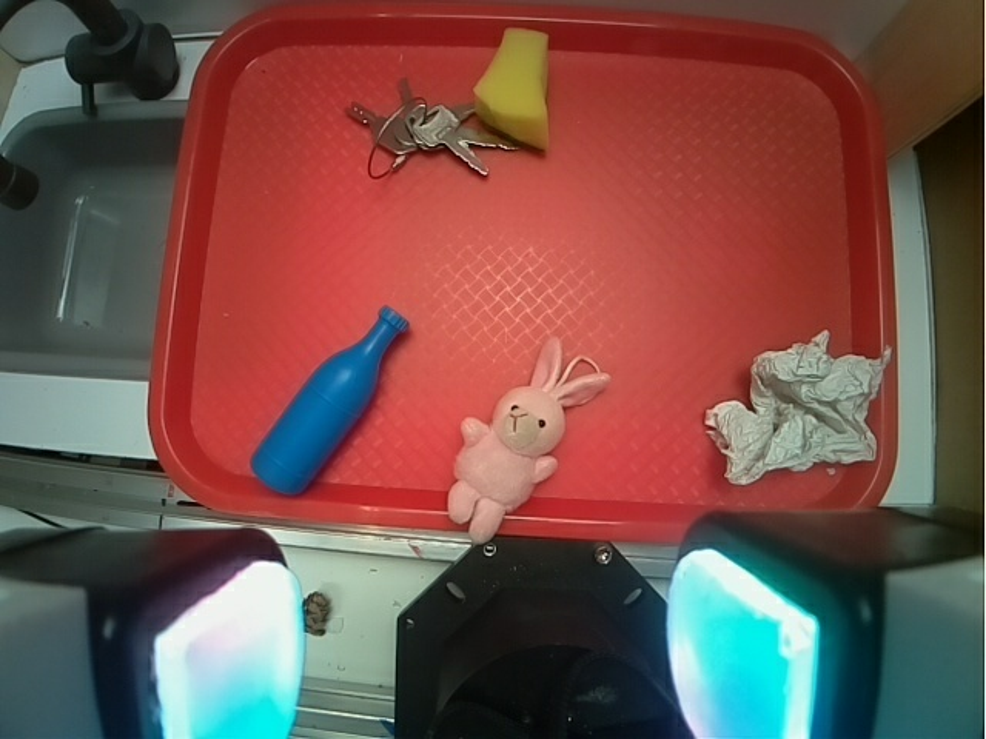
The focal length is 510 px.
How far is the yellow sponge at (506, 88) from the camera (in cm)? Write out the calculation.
Real size ≈ 3.9 cm
Opposite edges: (475, 88), (546, 88)
Size in pixels = 546 - 475 = 71 px
Depth = focal length · real size / size in pixels = 510 · 3.9 / 71 = 28.0 cm
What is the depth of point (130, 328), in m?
0.298
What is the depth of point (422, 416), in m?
0.283
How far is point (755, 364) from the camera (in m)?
0.264
